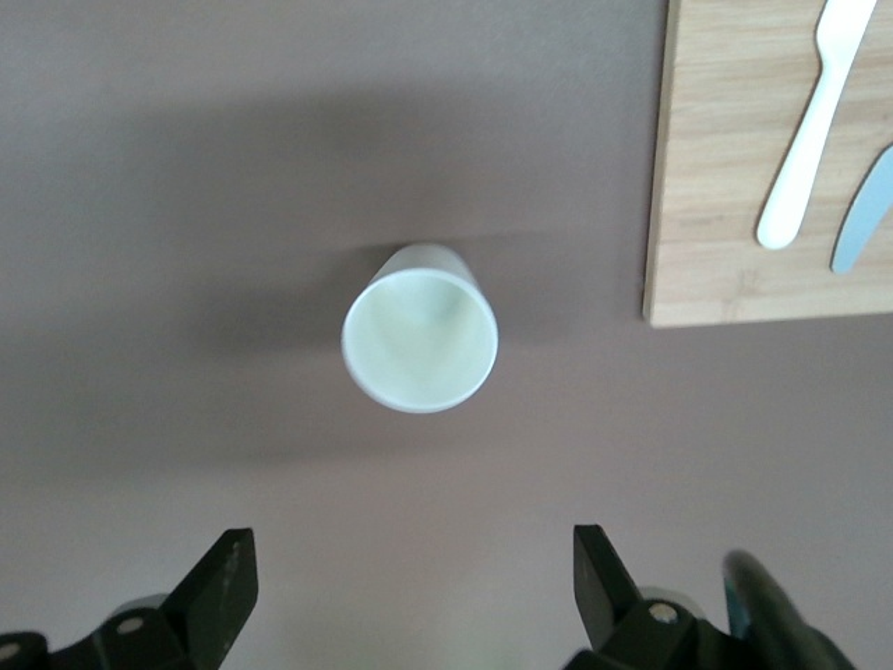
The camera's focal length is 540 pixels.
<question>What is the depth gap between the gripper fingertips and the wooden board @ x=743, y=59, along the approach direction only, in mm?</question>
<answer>about 129 mm</answer>
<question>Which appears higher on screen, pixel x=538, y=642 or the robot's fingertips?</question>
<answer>the robot's fingertips</answer>
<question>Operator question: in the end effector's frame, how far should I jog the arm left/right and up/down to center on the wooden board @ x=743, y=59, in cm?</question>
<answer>right 16 cm / up 19 cm</answer>
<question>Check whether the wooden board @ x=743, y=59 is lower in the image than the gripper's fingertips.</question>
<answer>no</answer>
